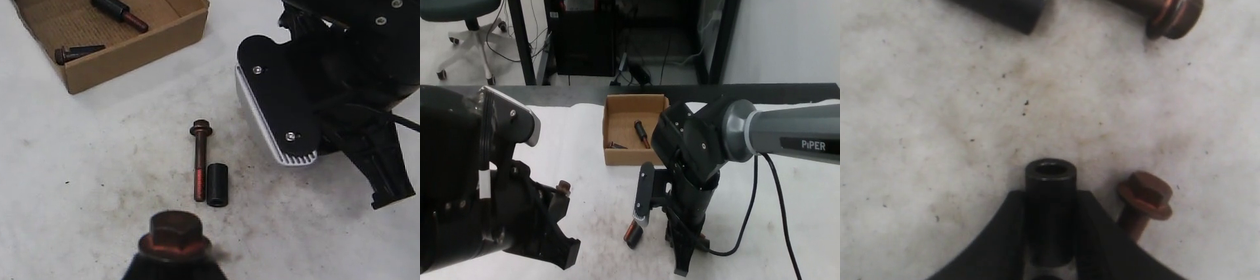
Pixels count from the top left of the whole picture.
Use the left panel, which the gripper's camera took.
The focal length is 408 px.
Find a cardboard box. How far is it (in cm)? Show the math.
Pixel: (139, 51)
Edge pixels: (37, 40), (199, 40)
Size in the image = 199 - 37 = 162 px
Real size ≈ 16.4 cm
Depth = focal length × real size / size in the image = 408 × 16.4 / 162 = 41.3 cm
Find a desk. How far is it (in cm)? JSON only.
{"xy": [23, 235], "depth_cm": 31.9}
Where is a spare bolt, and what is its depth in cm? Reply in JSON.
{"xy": [200, 162], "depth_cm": 34.8}
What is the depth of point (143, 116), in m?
0.379
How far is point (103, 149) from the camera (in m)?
0.360
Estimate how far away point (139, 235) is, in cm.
32.4
